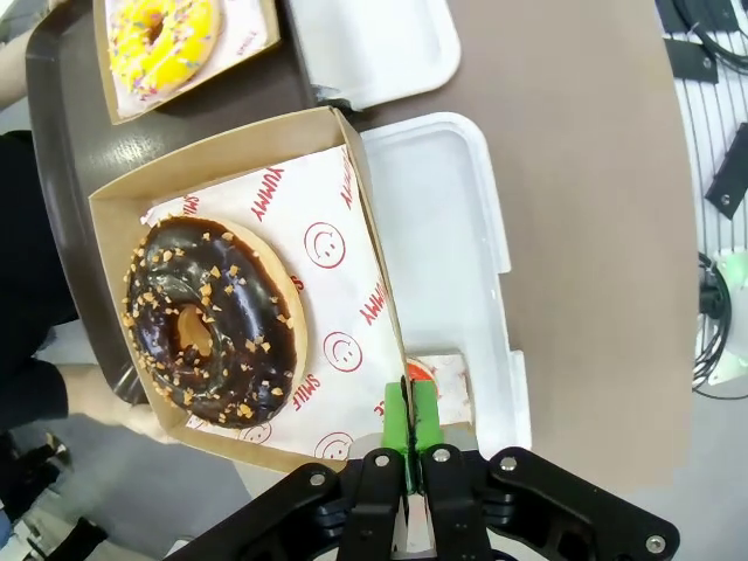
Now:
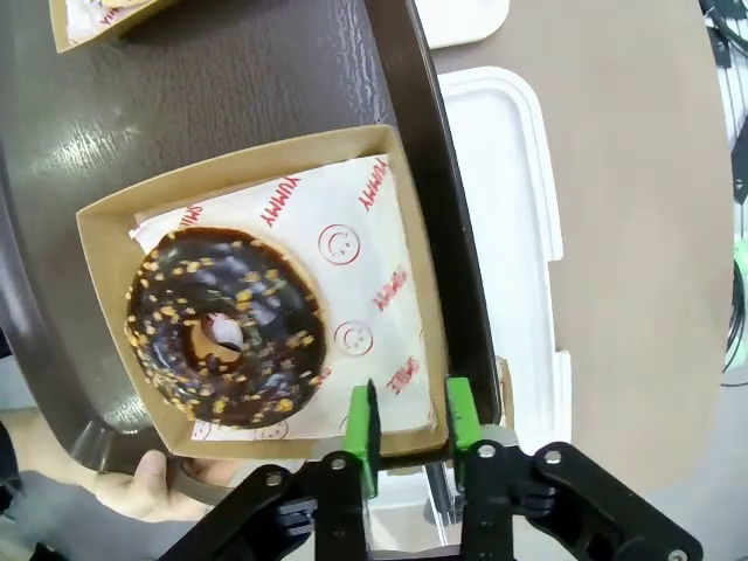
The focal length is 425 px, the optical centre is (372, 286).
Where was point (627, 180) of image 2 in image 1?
[576, 202]
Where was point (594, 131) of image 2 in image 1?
[543, 159]
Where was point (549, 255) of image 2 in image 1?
[499, 268]
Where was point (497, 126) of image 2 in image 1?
[451, 160]
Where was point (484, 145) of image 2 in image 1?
[440, 176]
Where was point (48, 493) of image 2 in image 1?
[95, 467]
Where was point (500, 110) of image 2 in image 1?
[453, 147]
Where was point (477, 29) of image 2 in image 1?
[430, 80]
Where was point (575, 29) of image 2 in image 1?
[526, 68]
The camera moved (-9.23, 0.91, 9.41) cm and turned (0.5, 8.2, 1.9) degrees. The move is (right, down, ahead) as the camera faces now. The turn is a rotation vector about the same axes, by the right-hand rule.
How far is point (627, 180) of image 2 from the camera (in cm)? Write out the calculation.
Same point in image 1: (576, 202)
Lens distortion: too large to triangulate
Depth by eye ≈ 35.6 cm
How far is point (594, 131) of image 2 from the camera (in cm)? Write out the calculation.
Same point in image 1: (543, 159)
Lens distortion: too large to triangulate
Depth by eye ≈ 34.4 cm
